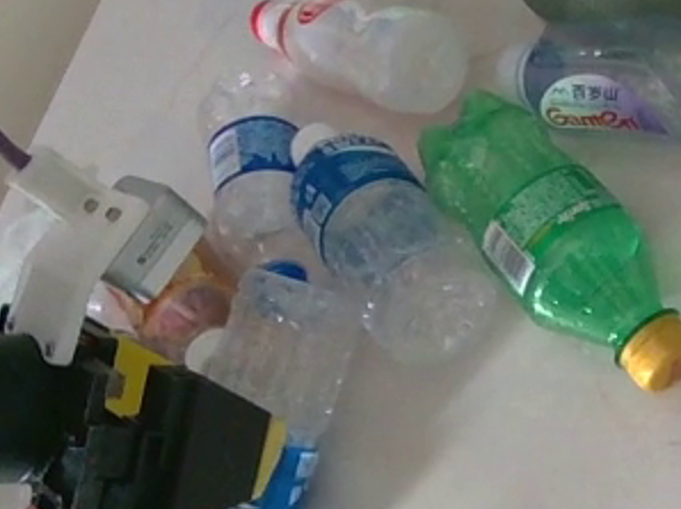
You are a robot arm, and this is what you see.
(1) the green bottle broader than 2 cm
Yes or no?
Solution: yes
